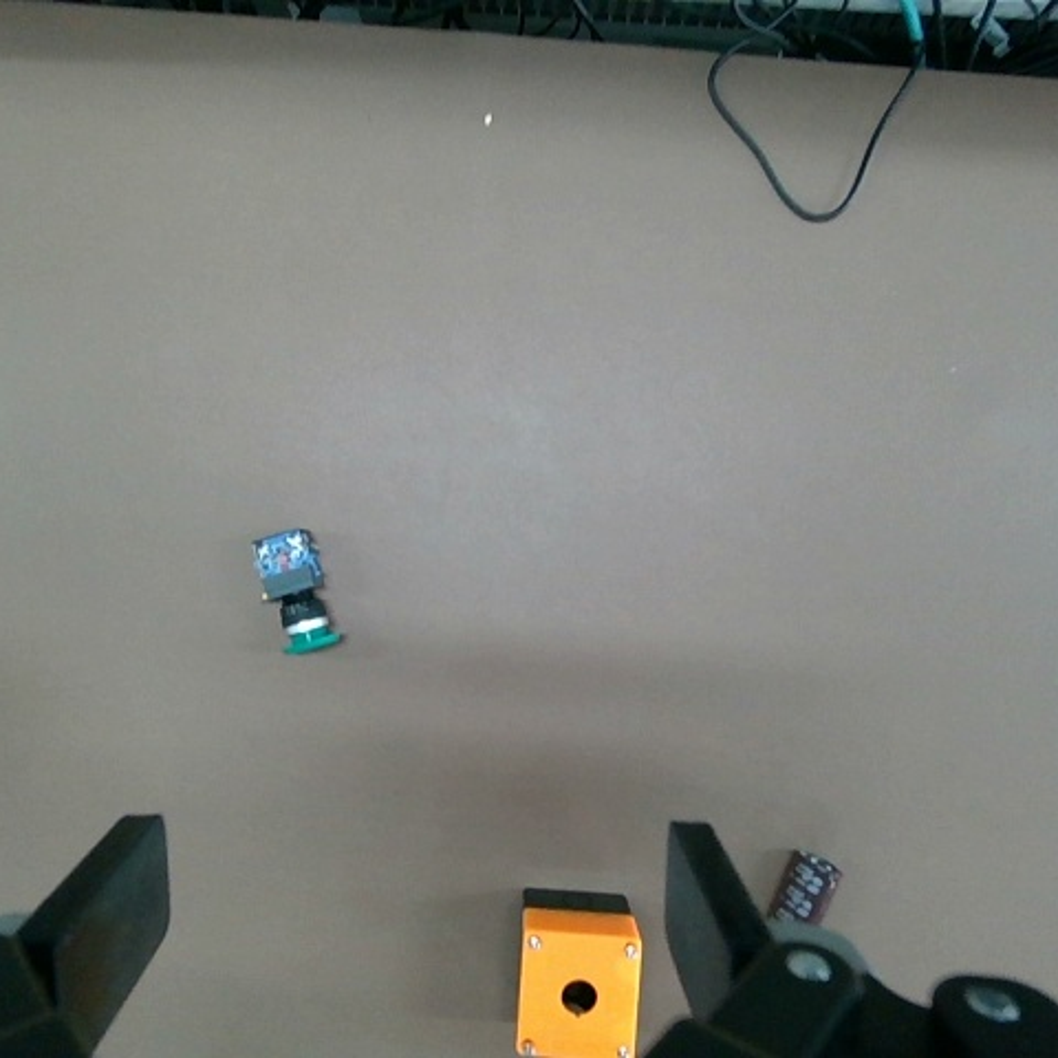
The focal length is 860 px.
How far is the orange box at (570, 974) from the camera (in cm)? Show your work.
Physical size ≈ 7.2 cm
Endpoints: (521, 971), (640, 979)
Size in pixels = √((640 - 521)² + (979 - 971)²) = 119 px
Depth = focal length · physical size / size in pixels = 860 · 7.2 / 119 = 52.0 cm
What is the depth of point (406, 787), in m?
0.579
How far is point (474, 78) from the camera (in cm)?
57.0
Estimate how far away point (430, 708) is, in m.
0.577
